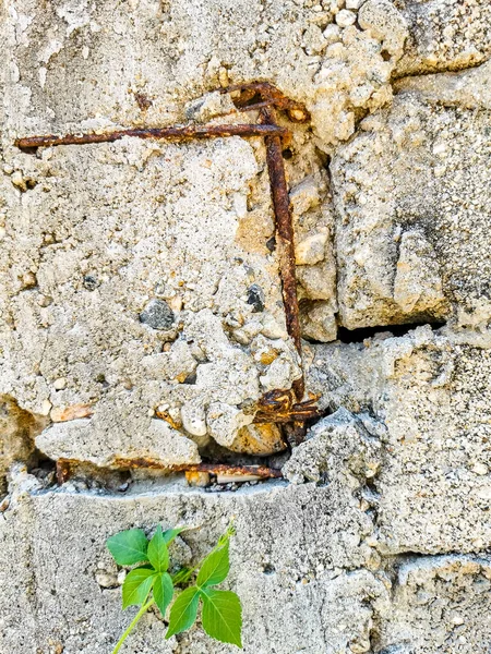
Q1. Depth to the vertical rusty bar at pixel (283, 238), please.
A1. Depth: 56.1 centimeters.

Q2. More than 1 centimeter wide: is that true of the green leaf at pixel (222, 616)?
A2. yes

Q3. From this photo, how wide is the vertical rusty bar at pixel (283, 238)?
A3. My estimate is 1.1 centimeters.

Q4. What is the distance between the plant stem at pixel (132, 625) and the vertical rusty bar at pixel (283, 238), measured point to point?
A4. I'd say 27.6 centimeters.

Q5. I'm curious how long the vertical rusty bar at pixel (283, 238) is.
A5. I'd put the vertical rusty bar at pixel (283, 238) at 20.4 centimeters.

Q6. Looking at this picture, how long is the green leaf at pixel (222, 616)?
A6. Approximately 4.0 centimeters.

